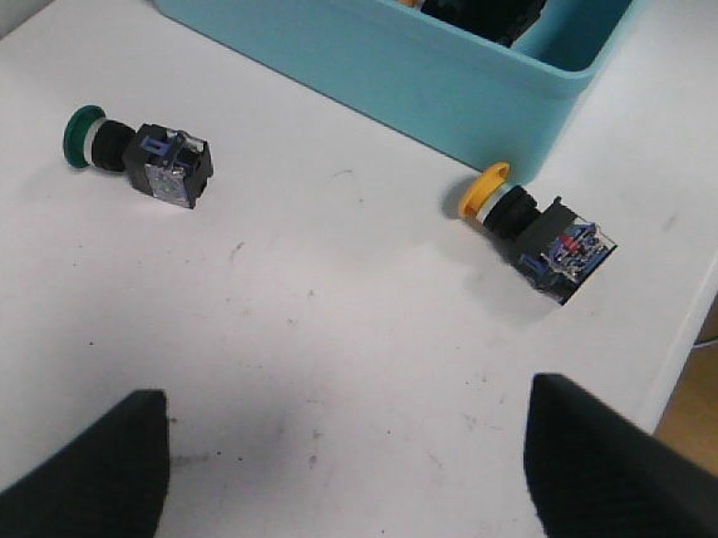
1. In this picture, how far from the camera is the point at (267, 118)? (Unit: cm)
approximately 40.1 cm
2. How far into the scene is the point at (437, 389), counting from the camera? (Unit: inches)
approximately 12.5 in
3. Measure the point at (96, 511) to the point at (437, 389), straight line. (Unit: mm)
approximately 249 mm
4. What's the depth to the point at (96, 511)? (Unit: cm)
approximately 8.2 cm
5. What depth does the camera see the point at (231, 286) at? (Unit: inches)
approximately 13.7 in
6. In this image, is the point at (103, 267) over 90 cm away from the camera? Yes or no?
no
